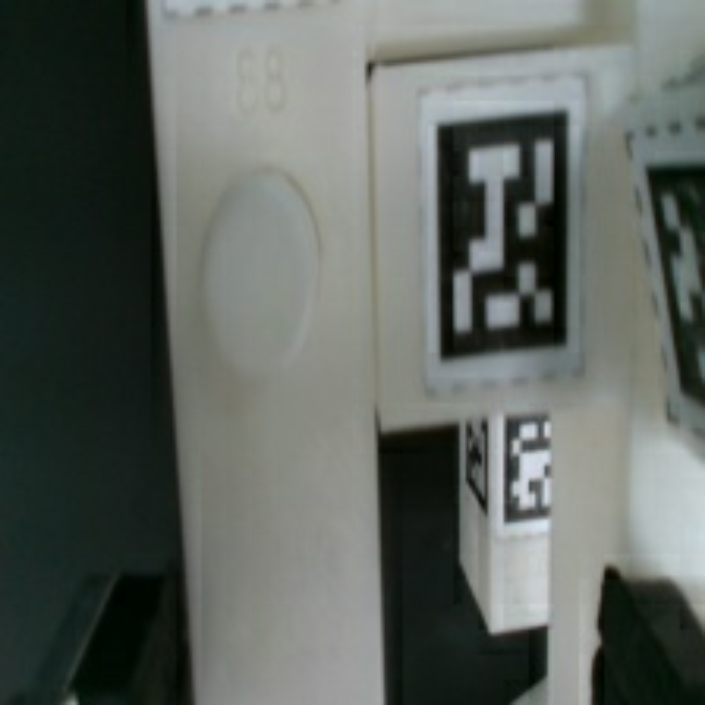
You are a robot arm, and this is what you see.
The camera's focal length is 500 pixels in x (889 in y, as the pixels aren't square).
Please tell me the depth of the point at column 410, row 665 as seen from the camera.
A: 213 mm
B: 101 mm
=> A
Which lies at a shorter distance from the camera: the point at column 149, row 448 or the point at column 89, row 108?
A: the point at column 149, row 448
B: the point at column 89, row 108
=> B
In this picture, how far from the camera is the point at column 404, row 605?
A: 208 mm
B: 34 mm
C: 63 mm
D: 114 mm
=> A
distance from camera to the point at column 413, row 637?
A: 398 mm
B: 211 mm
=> B
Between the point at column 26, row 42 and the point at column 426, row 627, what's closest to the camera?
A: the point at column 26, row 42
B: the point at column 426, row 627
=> A
